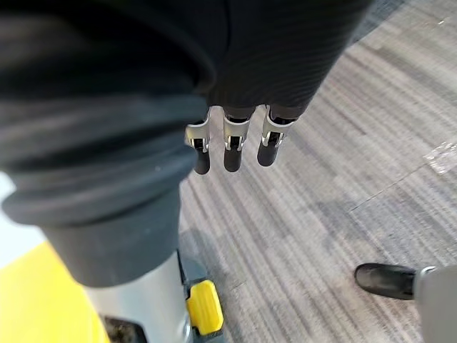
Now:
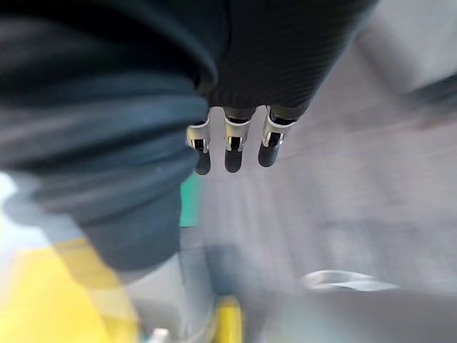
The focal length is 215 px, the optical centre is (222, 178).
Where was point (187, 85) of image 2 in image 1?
on the gripper
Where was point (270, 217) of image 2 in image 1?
[224, 191]
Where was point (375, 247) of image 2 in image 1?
[309, 182]
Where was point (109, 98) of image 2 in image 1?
on the gripper
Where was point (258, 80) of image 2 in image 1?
on the gripper
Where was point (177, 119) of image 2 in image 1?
on the gripper
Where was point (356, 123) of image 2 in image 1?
hidden
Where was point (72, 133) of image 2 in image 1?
on the gripper
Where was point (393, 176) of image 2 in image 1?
[305, 124]
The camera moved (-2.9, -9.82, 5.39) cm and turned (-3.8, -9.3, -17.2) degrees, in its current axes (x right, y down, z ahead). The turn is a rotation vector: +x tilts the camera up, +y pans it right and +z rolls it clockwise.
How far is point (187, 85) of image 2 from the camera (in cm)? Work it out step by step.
In image 1: it moves with the camera, so can't triangulate
Depth by eye: about 5.9 cm
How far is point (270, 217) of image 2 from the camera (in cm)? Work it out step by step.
In image 1: (224, 191)
Lens distortion: small
With the camera's turn undone = (224, 191) rotated by (3.8, 9.3, 17.2) degrees = (257, 182)
Shift in y = 182 - 217 = -35 px
Pixels from centre = 182 - 178 = 4 px
Depth = (focal length * move down - pixels from centre * move ahead) / shift = (215 * (-9.82) - 4 * 5.39) / (-35) = (-2111.3 - 21.56) / (-35) = -2132.86 / (-35) = 60.9 cm
